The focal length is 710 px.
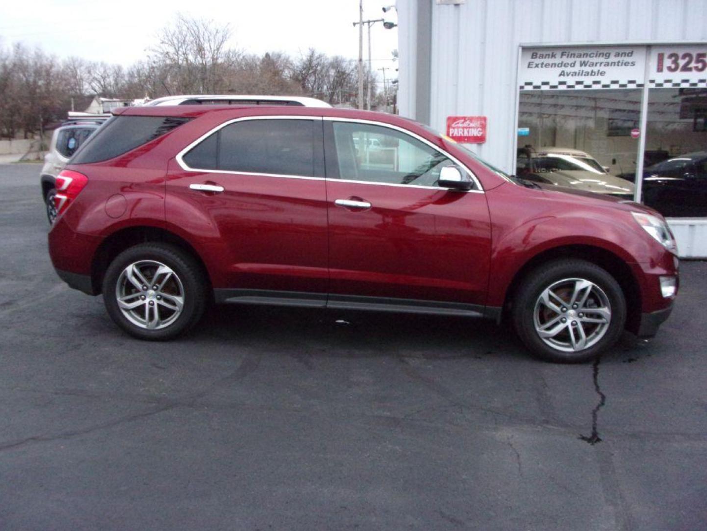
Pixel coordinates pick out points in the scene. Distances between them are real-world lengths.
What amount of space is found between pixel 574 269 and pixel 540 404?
43.3 inches

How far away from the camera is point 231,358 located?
5.38 m

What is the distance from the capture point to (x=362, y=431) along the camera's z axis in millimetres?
4148

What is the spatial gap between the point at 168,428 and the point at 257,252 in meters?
1.64

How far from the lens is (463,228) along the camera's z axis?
514 centimetres

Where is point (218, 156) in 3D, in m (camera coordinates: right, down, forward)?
(-1.04, -0.84, 5.45)

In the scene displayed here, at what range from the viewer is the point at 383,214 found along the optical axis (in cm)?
518

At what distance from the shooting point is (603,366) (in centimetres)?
531

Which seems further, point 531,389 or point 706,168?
point 706,168

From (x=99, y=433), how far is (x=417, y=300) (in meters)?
2.41

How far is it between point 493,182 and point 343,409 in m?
2.03

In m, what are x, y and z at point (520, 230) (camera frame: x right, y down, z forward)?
(1.20, -0.25, 5.11)

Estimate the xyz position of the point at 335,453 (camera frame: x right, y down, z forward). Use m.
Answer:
(-0.10, 1.03, 3.87)

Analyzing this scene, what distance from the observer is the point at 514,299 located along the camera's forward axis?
5.30 metres

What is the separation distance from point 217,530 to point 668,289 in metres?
3.71

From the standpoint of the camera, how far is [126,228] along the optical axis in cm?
553

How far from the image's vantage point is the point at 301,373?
16.7 feet

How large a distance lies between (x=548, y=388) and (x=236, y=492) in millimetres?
2372

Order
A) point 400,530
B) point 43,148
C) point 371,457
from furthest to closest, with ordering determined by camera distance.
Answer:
point 43,148 → point 371,457 → point 400,530

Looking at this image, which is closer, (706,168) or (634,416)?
(634,416)

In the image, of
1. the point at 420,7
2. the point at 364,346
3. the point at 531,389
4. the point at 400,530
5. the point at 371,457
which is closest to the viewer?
the point at 400,530

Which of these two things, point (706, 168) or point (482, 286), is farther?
point (706, 168)

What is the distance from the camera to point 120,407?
14.6 feet
